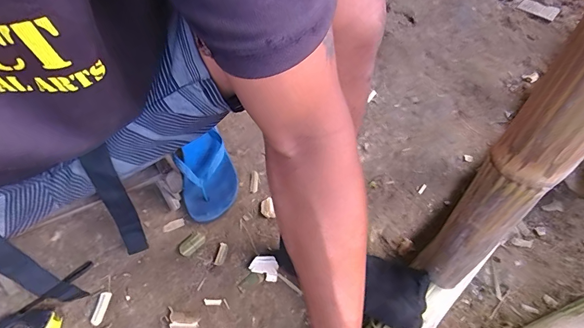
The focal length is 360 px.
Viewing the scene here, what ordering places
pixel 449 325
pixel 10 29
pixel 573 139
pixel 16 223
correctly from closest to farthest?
1. pixel 10 29
2. pixel 573 139
3. pixel 16 223
4. pixel 449 325

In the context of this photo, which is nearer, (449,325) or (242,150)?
(449,325)

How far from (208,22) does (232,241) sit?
0.474 meters

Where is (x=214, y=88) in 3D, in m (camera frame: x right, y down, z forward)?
(-0.074, -0.072, 0.331)

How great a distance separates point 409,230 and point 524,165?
0.337 metres

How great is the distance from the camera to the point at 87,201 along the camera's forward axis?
18.66 inches

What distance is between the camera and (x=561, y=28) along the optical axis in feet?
3.504

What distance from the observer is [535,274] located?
61.5cm

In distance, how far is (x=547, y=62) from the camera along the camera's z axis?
957 mm

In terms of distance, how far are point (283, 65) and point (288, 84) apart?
1.6 centimetres

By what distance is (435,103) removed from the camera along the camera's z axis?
2.703 feet

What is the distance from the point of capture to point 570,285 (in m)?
0.613

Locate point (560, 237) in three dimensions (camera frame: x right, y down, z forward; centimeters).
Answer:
(48.1, 13.3, 67.0)

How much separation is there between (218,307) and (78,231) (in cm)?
29.1

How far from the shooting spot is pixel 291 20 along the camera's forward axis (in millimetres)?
201

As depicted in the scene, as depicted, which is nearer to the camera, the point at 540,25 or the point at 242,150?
the point at 242,150

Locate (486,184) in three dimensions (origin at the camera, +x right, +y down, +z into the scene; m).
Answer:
(0.183, 0.020, 0.349)

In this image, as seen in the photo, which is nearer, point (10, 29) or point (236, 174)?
point (10, 29)

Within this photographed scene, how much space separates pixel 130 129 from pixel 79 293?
1.022 feet

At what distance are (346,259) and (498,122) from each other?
2.201 ft

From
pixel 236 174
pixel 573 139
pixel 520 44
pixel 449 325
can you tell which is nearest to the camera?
pixel 573 139

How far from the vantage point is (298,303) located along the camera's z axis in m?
0.552

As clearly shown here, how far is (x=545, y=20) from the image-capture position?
3.513ft
